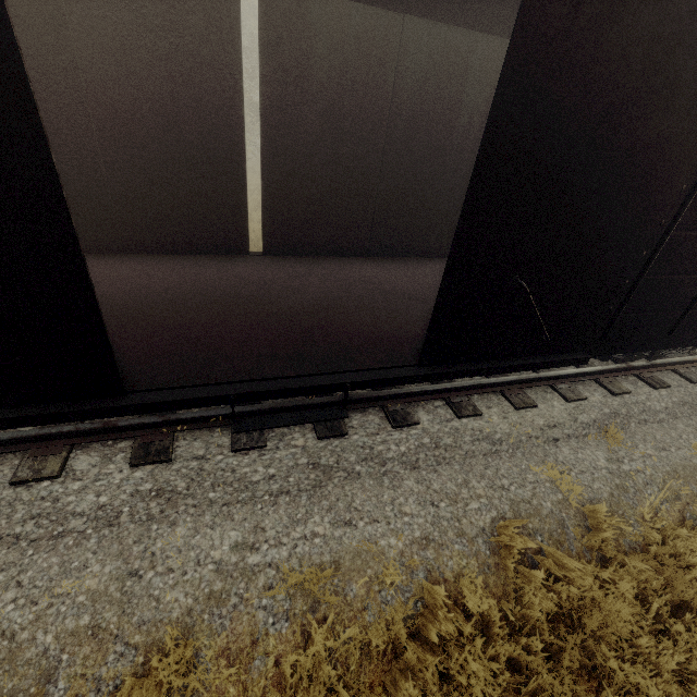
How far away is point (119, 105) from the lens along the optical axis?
440cm

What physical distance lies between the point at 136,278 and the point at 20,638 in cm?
378

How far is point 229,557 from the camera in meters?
3.29

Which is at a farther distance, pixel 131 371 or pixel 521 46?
pixel 131 371

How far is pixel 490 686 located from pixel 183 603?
261 cm

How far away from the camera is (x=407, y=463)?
439cm

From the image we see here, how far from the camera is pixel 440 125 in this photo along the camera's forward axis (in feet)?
18.4

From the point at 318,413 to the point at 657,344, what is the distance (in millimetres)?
4997

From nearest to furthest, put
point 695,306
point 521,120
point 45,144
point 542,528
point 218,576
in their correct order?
point 45,144, point 521,120, point 218,576, point 542,528, point 695,306

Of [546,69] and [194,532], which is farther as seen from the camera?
[194,532]

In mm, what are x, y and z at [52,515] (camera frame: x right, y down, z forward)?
(-2822, 1596, 3326)

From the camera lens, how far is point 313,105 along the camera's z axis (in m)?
5.00

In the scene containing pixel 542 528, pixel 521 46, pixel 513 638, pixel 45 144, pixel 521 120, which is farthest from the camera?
pixel 542 528

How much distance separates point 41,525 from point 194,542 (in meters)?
1.41

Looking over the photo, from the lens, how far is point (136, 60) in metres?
4.22

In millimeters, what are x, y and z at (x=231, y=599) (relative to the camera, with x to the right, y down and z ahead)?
(-1030, 2209, 3066)

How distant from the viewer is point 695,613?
3.64 meters

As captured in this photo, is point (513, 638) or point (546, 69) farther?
point (513, 638)

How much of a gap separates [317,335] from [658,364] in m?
6.81

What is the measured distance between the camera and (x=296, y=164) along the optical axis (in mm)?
5367

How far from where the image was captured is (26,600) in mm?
2836

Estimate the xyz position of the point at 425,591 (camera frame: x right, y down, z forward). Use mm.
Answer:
(751, 2382, 3410)

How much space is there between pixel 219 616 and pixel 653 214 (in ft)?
18.3
